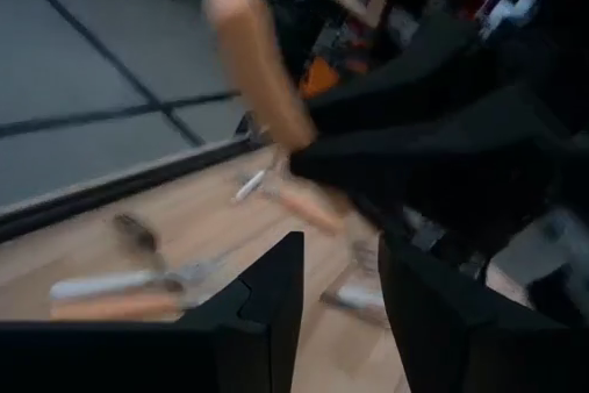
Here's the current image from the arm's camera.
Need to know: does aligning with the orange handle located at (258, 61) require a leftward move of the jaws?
yes
